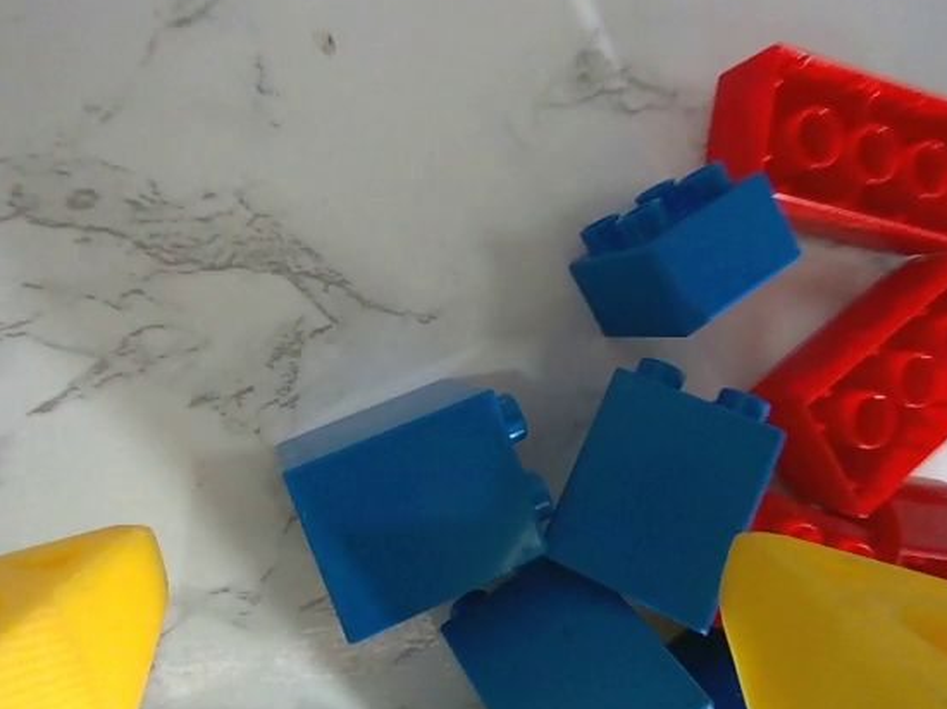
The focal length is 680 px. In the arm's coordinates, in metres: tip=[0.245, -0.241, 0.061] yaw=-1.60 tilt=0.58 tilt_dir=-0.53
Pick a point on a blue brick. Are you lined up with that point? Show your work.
Blue brick: at (674, 465)
Going straight down, the gripper lands at: (409, 528)
Gap right in the image ≈ 0.048 m
Gap up in the image ≈ 0.009 m
Image right, in the arm's axes = (cos(yaw), sin(yaw)) = (cos(-1.60), sin(-1.60)) = (-0.029, -1.000)
Image up, in the arm's axes = (-sin(yaw), cos(yaw)) = (1.000, -0.029)
Move = gap right · image right + gap up · image up = 0.048 · (-0.029, -1.000) + 0.009 · (1.000, -0.029) = (0.008, -0.048) m
Goal = tip + move = (0.245, -0.241) + (0.008, -0.048) = (0.253, -0.289) m
Distance to move = √(0.008² + (-0.048)²) = 0.049 m
Lined up (within 0.02 m)? 0.049 ≥ 0.02, so no
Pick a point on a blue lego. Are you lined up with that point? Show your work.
Blue lego: at (667, 264)
Going straight down, the gripper lands at: (409, 528)
Gap right in the image ≈ 0.048 m
Gap up in the image ≈ 0.046 m
Image right, in the arm's axes = (cos(yaw), sin(yaw)) = (cos(-1.60), sin(-1.60)) = (-0.029, -1.000)
Image up, in the arm's axes = (-sin(yaw), cos(yaw)) = (1.000, -0.029)
Move = gap right · image right + gap up · image up = 0.048 · (-0.029, -1.000) + 0.046 · (1.000, -0.029) = (0.045, -0.049) m
Goal = tip + move = (0.245, -0.241) + (0.045, -0.049) = (0.290, -0.290) m
Distance to move = √(0.045² + (-0.049)²) = 0.067 m
Lined up (within 0.02 m)? 0.067 ≥ 0.02, so no
